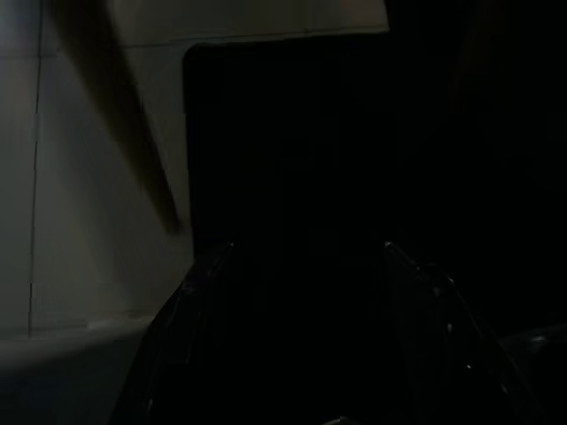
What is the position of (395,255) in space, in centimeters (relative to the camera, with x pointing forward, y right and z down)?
(9.8, 3.0, 1.2)

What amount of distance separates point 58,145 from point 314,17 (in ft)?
2.173

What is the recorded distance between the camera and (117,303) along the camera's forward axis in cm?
72.2

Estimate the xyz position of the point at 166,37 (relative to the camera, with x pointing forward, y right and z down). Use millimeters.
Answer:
(857, -278, -415)

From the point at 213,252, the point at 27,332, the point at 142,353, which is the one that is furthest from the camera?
the point at 27,332

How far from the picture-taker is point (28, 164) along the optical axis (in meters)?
0.801

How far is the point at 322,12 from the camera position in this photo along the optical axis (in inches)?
34.05

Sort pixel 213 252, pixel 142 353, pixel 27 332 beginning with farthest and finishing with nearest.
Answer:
pixel 27 332 → pixel 213 252 → pixel 142 353

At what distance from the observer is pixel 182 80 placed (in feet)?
2.734

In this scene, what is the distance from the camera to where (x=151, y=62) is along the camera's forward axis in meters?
0.847

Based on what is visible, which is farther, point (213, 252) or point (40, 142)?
point (40, 142)

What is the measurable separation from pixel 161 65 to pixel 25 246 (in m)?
0.497

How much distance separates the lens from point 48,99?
2.773 feet

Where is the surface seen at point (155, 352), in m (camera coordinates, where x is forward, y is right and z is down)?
(0.068, -0.024, 0.026)

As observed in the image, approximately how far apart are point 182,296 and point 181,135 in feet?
2.524

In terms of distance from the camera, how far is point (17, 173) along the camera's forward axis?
0.795 m

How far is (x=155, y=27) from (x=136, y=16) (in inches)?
2.27

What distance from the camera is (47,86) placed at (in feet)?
2.804

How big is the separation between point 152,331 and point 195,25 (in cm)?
94.1

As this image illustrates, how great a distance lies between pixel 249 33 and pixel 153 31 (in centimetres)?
22.9

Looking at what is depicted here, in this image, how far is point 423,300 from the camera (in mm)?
82

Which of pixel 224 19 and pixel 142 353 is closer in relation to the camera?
pixel 142 353
